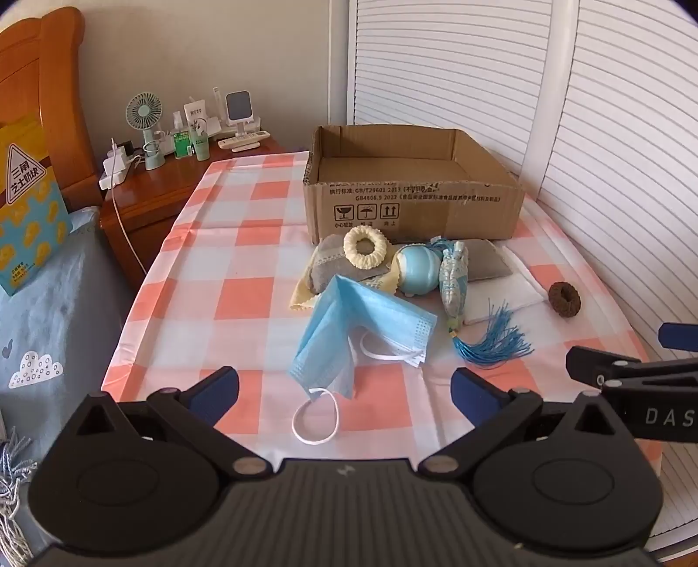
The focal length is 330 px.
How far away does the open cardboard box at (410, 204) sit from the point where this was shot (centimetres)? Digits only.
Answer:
33.5
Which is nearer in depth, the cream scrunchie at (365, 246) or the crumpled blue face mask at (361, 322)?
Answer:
crumpled blue face mask
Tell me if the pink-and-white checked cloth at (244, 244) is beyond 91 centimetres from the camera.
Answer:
No
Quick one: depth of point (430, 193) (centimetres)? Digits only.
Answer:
32.6
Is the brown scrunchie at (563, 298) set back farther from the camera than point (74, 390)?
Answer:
No
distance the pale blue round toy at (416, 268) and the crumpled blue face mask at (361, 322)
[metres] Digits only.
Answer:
0.072
